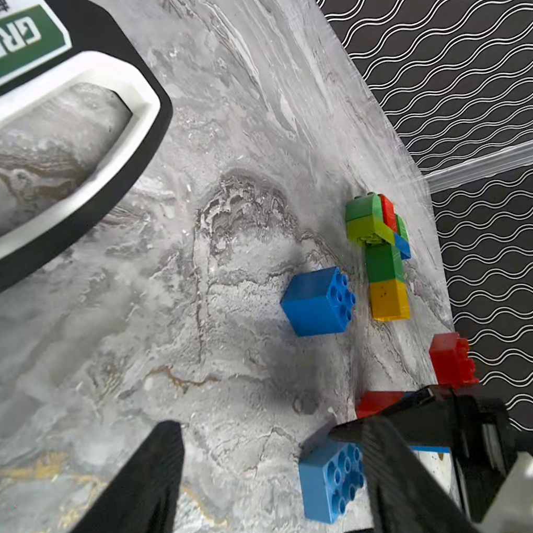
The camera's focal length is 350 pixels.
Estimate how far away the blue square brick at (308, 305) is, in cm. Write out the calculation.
True size ≈ 5.1 cm
Endpoints: (284, 311), (354, 296)
Apparent size = √((354 − 284)² + (311 − 296)²) = 72 px
Depth = focal length × true size ÷ apparent size = 350 × 5.1 ÷ 72 = 24.8 cm
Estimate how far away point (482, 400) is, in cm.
19.7
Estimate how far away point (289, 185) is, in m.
0.300
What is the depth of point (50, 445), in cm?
12.2
